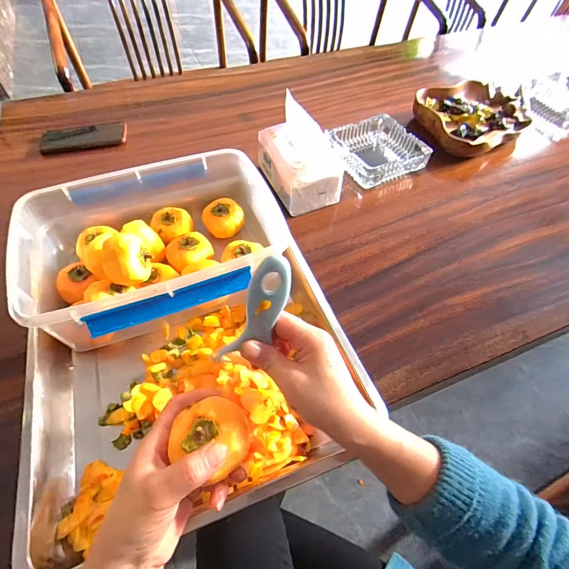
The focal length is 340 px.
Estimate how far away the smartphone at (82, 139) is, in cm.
69.9
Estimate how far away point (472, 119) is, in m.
0.715
